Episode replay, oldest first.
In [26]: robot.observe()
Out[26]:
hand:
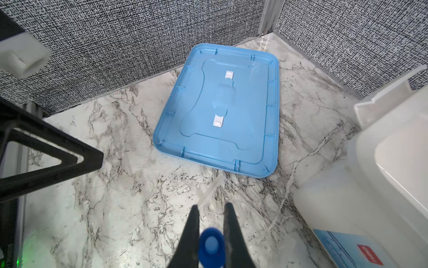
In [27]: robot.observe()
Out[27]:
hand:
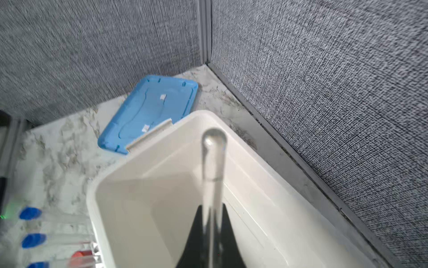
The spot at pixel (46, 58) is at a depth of 46.5 cm.
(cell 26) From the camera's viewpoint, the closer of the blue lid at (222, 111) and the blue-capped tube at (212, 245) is the blue-capped tube.
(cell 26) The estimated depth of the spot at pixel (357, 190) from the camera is 12.9 cm.
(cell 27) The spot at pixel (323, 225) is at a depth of 18.6 cm.
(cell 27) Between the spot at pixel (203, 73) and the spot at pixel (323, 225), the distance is 59.0 cm.
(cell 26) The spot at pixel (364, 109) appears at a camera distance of 15.1 cm.
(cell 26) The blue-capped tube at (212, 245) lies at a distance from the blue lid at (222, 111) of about 27.5 cm.
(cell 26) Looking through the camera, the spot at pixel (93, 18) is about 32.0 cm away.
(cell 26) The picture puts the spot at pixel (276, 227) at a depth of 23.9 cm.
